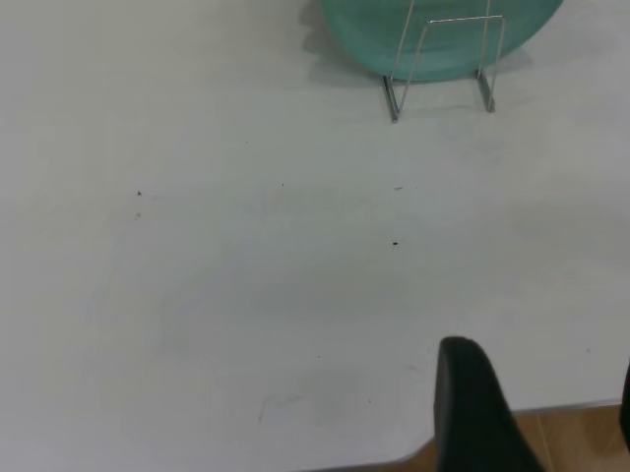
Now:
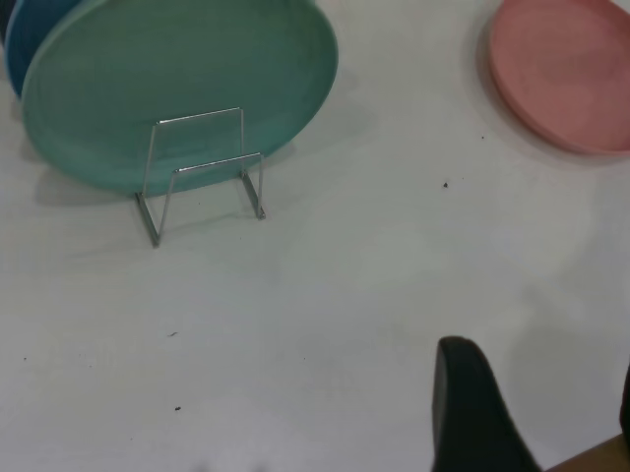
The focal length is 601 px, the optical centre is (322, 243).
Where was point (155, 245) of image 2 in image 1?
[394, 120]
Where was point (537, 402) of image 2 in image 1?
out of view
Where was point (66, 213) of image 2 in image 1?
[331, 90]
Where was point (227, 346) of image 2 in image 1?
[448, 203]
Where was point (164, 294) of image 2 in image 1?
[399, 156]
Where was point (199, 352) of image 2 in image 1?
[423, 203]
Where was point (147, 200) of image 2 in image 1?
[393, 84]
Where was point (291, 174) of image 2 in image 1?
[520, 80]
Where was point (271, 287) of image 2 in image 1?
[491, 165]
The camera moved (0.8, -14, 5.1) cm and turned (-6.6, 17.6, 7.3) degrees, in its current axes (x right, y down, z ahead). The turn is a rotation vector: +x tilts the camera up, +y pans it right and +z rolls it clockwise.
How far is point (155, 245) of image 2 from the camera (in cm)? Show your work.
In image 1: (394, 120)
Lens distortion: small
Corrected for the turn = (394, 120) rotated by (6.6, -17.6, -7.3) degrees = (186, 47)
Shift in y = 47 − 245 = -198 px
Pixels from centre = 47 − 243 = -196 px
Depth = (focal length × move down − pixels from centre × move ahead) ÷ shift = (601 × (-14) − (-196) × 5.1) ÷ (-198) = (-8414 − (-999.6)) ÷ (-198) = -7414.4 ÷ (-198) = 37.4 cm
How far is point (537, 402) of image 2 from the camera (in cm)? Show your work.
In image 1: out of view, so can't triangulate
Depth by eye ≈ 40.0 cm
